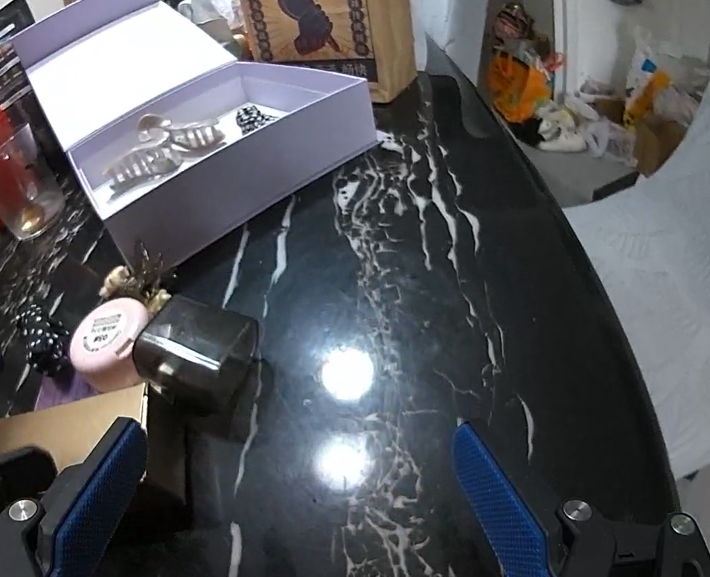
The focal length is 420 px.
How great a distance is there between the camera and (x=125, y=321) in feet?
0.593

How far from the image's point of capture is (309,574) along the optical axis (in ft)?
0.422

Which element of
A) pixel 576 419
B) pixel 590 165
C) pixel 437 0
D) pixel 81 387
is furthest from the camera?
pixel 590 165

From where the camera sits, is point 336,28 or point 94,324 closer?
point 94,324

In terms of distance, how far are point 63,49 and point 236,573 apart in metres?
0.619

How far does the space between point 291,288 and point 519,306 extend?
12.5 cm

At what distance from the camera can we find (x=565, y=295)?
202 mm

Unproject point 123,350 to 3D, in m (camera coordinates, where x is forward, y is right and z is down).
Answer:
(0.170, -0.106, 0.028)

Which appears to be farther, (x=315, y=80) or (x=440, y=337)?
(x=315, y=80)

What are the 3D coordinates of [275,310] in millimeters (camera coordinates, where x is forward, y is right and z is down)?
(223, -43, 12)

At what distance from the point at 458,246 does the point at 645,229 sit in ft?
1.811

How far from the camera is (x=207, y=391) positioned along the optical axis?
0.160 meters

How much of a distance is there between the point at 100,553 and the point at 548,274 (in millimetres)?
230

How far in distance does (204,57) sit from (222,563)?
49.3 centimetres

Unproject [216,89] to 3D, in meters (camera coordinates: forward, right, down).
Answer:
(0.424, -0.152, -0.231)

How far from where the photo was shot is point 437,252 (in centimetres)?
23.6

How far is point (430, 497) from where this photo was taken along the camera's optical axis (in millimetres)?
145

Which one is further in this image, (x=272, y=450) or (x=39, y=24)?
(x=39, y=24)

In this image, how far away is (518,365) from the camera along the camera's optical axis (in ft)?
0.588

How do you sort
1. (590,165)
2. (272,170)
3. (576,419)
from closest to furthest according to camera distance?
1. (576,419)
2. (272,170)
3. (590,165)

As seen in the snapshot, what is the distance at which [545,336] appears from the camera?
0.188 m

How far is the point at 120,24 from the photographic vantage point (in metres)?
0.425

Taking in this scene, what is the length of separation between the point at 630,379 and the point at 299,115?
25.8 cm
